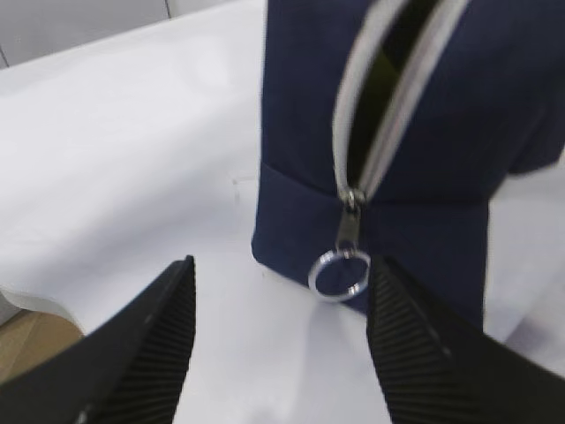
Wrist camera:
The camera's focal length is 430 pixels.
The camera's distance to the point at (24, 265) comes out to 30.0 centimeters.
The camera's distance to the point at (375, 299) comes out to 11.1 centimeters.
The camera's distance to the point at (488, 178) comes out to 16.3 centimeters.
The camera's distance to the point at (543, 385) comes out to 6.4 centimeters.
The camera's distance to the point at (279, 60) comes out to 15.1 centimeters.
